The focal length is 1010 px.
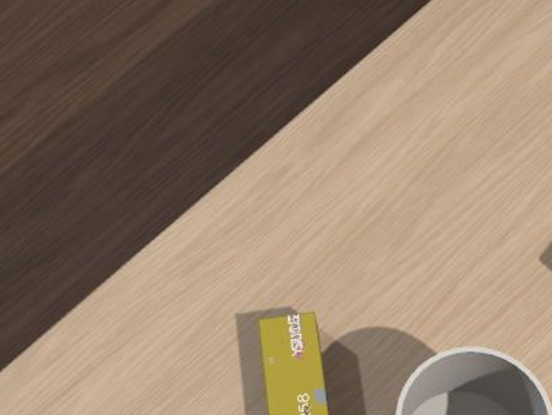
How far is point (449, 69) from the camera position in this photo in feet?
2.472

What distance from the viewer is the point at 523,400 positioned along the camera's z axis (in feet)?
1.949

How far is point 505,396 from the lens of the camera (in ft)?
2.036

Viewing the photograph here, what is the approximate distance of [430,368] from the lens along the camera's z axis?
1.883 ft

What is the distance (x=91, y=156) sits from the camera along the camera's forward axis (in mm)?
1753

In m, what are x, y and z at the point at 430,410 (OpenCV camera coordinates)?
(0.100, 0.131, 0.650)

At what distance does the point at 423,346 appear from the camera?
671 millimetres

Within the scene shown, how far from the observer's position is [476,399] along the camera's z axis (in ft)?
2.130

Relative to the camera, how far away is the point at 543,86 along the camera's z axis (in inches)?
29.13

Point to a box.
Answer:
[295, 382]
